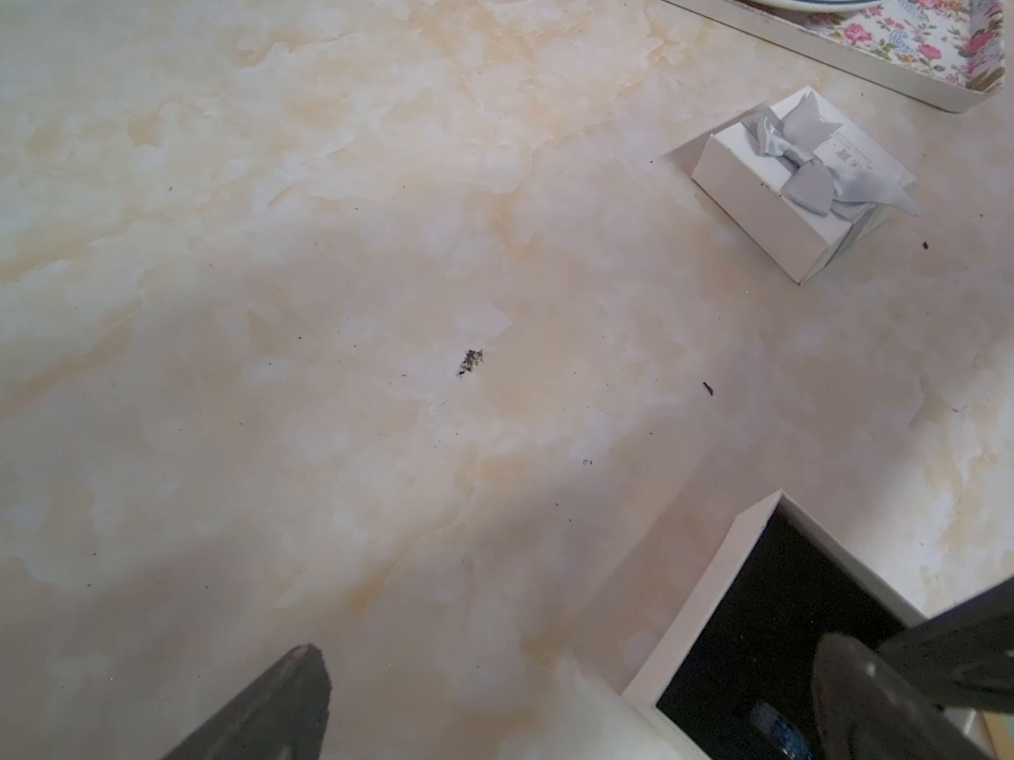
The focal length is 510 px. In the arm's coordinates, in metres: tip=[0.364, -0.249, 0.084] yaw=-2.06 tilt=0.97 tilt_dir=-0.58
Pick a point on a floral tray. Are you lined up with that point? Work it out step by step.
Floral tray: pixel (921, 44)
Where the gripper would land if it went straight down: (539, 674)
Offset right in the image ≈ 0.248 m
Offset up in the image ≈ 0.345 m
Image right, in the arm's axes = (cos(yaw), sin(yaw)) = (cos(-2.06), sin(-2.06)) = (-0.470, -0.883)
Image up, in the arm's axes = (-sin(yaw), cos(yaw)) = (0.883, -0.470)
Move = offset right × image right + offset up × image up = 0.248 × (-0.470, -0.883) + 0.345 × (0.883, -0.470) = (0.188, -0.381) m
Target = tip + move = (0.364, -0.249) + (0.188, -0.381) = (0.552, -0.630) m
Length of the move = √(0.188² + (-0.381)²) = 0.425 m
Lined up (within 0.02 m)? 0.425 ≥ 0.02, so no
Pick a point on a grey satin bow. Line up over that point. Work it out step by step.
Grey satin bow: pixel (826, 189)
Where the gripper would land if it went straight down: (539, 674)
Offset right in the image ≈ 0.125 m
Offset up in the image ≈ 0.181 m
Image right, in the arm's axes = (cos(yaw), sin(yaw)) = (cos(-2.06), sin(-2.06)) = (-0.470, -0.883)
Image up, in the arm's axes = (-sin(yaw), cos(yaw)) = (0.883, -0.470)
Move = offset right × image right + offset up × image up = 0.125 × (-0.470, -0.883) + 0.181 × (0.883, -0.470) = (0.101, -0.195) m
Target = tip + move = (0.364, -0.249) + (0.101, -0.195) = (0.465, -0.444) m
Length of the move = √(0.101² + (-0.195)²) = 0.220 m
Already lined up (within 0.02 m)? 0.220 ≥ 0.02, so no
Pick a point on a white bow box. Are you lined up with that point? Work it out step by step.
White bow box: pixel (740, 176)
Where the gripper would land if it went straight down: (539, 674)
Offset right in the image ≈ 0.089 m
Offset up in the image ≈ 0.194 m
Image right, in the arm's axes = (cos(yaw), sin(yaw)) = (cos(-2.06), sin(-2.06)) = (-0.470, -0.883)
Image up, in the arm's axes = (-sin(yaw), cos(yaw)) = (0.883, -0.470)
Move = offset right × image right + offset up × image up = 0.089 × (-0.470, -0.883) + 0.194 × (0.883, -0.470) = (0.129, -0.170) m
Target = tip + move = (0.364, -0.249) + (0.129, -0.170) = (0.493, -0.419) m
Length of the move = √(0.129² + (-0.170)²) = 0.213 m
Lined up (within 0.02 m)? 0.213 ≥ 0.02, so no
